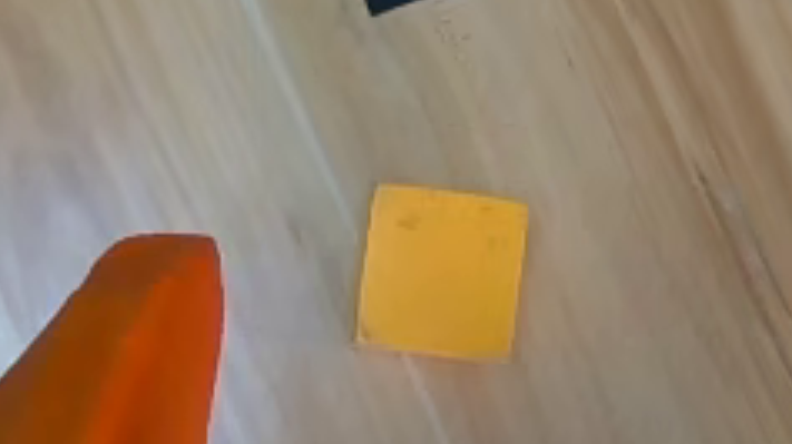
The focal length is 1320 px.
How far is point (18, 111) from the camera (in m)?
0.35
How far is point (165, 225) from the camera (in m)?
0.35
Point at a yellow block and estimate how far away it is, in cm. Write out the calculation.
Pixel: (442, 252)
Edges: (432, 352), (451, 193)
Apparent size = √((451 - 432)² + (352 - 193)²) = 160 px
True size ≈ 3.9 cm
Depth = focal length × true size / apparent size = 1320 × 3.9 / 160 = 32.2 cm
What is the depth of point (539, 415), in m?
0.36
